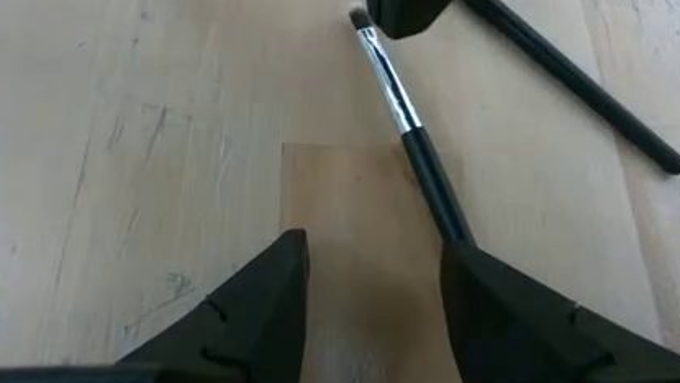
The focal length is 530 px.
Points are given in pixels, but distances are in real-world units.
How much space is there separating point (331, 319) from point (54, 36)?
3.50 inches

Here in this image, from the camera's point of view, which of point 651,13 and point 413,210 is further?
point 651,13

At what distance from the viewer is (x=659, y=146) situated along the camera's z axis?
5.45 inches

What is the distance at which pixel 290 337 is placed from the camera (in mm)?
89

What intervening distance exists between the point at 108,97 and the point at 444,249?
80mm

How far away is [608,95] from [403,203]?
0.066 metres

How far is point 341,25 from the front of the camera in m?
0.135

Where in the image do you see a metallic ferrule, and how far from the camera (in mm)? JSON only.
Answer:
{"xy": [402, 126], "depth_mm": 127}

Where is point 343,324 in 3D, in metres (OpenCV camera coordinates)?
(0.001, 0.027, 0.110)

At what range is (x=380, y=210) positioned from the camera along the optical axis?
12.0 cm

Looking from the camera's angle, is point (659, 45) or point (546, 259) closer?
point (546, 259)

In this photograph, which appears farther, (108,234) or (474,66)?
(474,66)

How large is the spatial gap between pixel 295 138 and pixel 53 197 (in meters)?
0.052

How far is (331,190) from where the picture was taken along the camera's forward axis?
4.69 inches

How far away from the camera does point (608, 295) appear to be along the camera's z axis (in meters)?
0.124

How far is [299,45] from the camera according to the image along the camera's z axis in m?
0.131

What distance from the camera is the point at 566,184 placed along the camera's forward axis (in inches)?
5.21

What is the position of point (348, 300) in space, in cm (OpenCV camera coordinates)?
(0.2, 2.3, 11.2)
